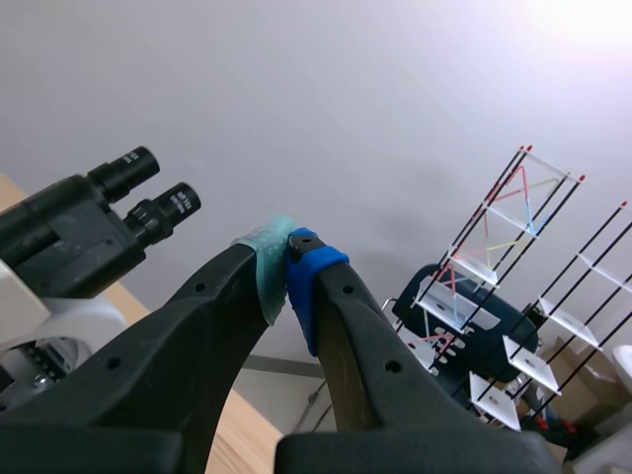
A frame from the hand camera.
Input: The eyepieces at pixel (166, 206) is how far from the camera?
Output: 305 mm
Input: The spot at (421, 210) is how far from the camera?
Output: 1312 mm
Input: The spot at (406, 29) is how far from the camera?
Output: 998 mm
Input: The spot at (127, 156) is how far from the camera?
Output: 325 mm
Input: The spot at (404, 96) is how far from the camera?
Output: 1095 mm
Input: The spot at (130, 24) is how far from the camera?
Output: 898 mm
